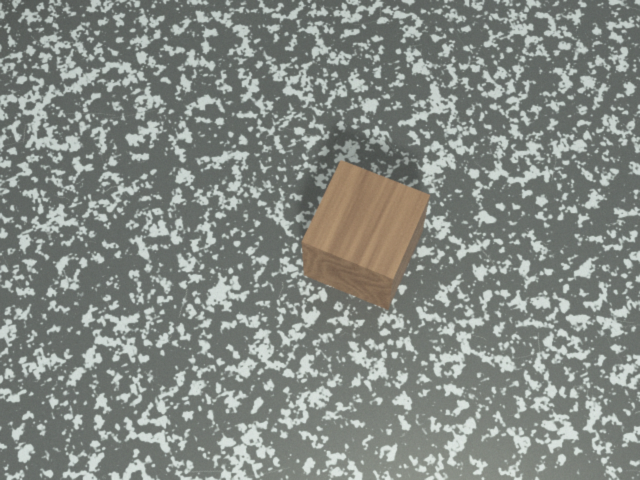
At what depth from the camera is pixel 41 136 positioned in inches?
23.09

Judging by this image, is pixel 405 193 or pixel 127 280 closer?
pixel 405 193

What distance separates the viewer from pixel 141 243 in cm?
56.4

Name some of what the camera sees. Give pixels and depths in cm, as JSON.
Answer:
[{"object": "block", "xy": [364, 234], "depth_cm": 51.5}]

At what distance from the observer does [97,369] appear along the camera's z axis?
539mm

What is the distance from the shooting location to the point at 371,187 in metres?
0.52

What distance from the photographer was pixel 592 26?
608 mm

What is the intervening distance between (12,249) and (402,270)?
19.7 centimetres

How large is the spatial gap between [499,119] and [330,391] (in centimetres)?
17.2

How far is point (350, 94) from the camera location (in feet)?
1.95

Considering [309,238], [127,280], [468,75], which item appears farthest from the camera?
[468,75]

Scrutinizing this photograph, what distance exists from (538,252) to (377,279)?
9.5 cm

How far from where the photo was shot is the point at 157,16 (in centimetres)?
61.3

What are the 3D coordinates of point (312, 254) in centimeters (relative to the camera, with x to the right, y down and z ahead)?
(-0.4, 0.7, 52.3)

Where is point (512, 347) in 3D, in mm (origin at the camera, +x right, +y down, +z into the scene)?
(94, 52, 542)

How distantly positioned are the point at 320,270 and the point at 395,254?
4.5 centimetres

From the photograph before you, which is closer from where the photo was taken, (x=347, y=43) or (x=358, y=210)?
(x=358, y=210)

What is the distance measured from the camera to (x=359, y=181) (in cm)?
52.5
